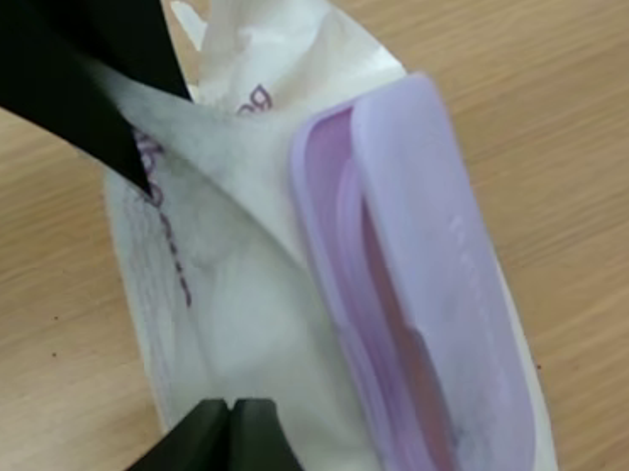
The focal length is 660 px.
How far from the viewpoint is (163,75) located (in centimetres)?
14.1

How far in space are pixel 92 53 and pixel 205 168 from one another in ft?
0.108

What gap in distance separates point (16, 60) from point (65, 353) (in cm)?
16.2

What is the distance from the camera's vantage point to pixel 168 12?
0.287 metres

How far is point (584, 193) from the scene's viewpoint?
0.970 feet

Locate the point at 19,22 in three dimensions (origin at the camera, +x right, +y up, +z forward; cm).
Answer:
(-5.2, 3.7, 11.5)

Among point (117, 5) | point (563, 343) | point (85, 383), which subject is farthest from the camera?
point (563, 343)

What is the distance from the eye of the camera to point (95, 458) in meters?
0.247

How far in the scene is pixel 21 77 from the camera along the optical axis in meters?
0.121

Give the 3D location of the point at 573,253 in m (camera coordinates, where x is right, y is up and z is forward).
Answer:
(0.114, -0.008, 0.289)

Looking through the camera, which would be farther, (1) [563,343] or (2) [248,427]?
(1) [563,343]

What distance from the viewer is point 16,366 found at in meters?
0.250

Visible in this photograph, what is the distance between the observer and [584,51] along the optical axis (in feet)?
1.017

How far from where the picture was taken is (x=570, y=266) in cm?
28.7

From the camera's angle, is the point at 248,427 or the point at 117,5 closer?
the point at 248,427

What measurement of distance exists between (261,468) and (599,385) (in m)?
0.233

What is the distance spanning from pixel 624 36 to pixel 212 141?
25.4cm

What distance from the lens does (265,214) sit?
13.7 centimetres

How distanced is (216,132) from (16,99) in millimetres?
40

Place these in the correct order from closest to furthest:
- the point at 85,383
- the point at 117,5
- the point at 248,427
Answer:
1. the point at 248,427
2. the point at 117,5
3. the point at 85,383

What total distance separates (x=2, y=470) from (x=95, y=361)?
0.052 metres

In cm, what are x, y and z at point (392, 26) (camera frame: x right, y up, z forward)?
(3.5, 9.5, 30.0)

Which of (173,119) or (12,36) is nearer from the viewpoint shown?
(12,36)
